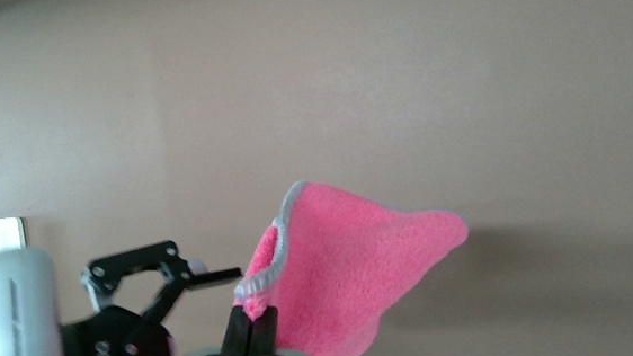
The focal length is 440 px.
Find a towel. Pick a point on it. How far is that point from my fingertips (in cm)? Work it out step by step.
Where the fingertips would meet: at (256, 332), depth ≈ 16.4 cm
Towel: at (339, 256), depth ≈ 19.1 cm
Forward = object depth − fingertip depth = 19.1 − 16.4 = 2.7 cm
Right of the fingertips ≈ 3.4 cm
Down from the fingertips ≈ -2.4 cm
Straight-line distance = √(forward² + right² + down²) = √(2.7² + 3.4² + (-2.4)²) = 5.0 cm
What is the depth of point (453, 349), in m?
0.498
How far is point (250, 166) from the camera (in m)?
0.597
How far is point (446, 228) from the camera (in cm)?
20.8
